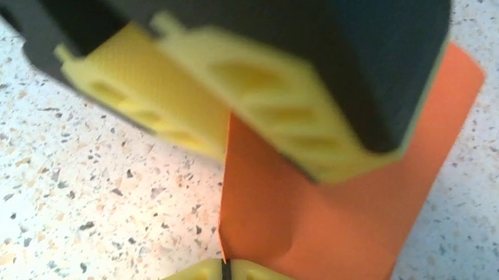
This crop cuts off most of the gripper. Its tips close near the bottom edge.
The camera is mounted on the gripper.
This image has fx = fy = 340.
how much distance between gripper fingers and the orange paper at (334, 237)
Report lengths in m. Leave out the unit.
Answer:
0.041
